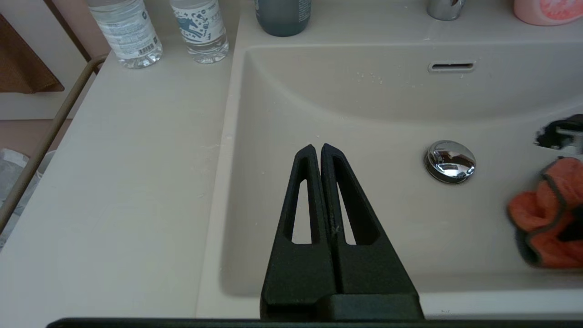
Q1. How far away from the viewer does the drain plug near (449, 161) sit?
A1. 16.7 in

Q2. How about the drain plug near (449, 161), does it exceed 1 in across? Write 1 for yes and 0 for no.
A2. 1

